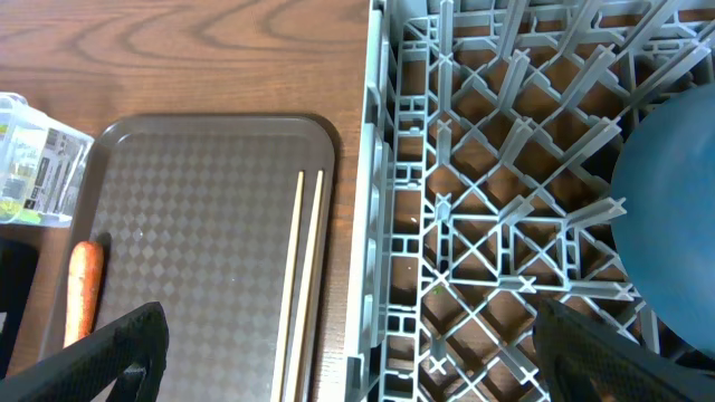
farther from camera: point (267, 184) or point (533, 240)? Format: JSON
=> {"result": "point (267, 184)"}
camera to point (140, 142) distance pls
[cm] Round it. Format: JSON
=> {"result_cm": 43}
Quick one: point (193, 69) nearer the lens than point (374, 288)? Format: JSON
=> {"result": false}
what is distance of point (188, 260) to the camera
[cm] Round it. Format: JSON
=> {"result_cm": 38}
Let me know the depth of point (139, 46). [cm] Round it. Format: JSON
=> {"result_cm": 46}
